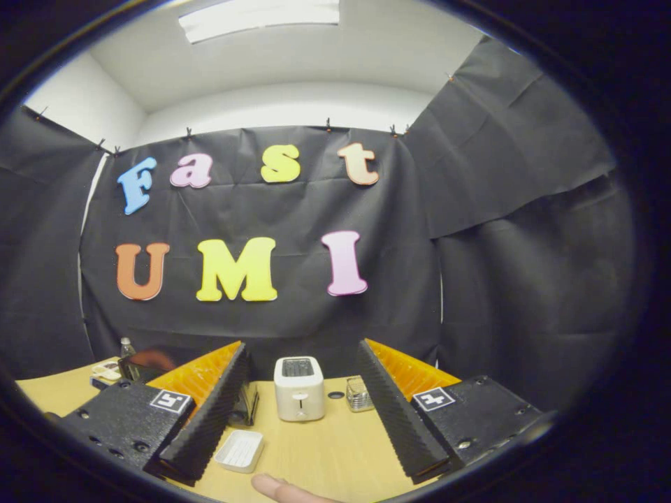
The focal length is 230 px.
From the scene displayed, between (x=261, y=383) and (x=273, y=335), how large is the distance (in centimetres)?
24.5

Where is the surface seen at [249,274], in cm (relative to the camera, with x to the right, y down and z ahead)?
(-36.4, 11.1, 90.7)

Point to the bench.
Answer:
[333, 454]

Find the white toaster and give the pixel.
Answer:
(298, 388)

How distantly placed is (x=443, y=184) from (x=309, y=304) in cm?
87.8

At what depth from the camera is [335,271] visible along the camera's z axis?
0.972 meters

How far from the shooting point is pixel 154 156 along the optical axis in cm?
84.8

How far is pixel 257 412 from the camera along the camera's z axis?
1.494 feet

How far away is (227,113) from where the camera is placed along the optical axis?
1135 millimetres

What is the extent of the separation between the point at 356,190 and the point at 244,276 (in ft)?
2.338

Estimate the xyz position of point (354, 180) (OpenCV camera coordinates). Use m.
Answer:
(0.109, -0.405, 1.089)

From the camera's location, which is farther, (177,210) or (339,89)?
(339,89)

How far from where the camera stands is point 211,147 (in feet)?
3.271

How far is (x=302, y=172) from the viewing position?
3.518ft

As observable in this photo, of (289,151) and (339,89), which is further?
(339,89)

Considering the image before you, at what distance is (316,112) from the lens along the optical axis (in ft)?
4.069

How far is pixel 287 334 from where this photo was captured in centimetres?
87.2

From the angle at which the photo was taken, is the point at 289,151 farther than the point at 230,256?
Yes

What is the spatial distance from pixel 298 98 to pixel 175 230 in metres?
1.359
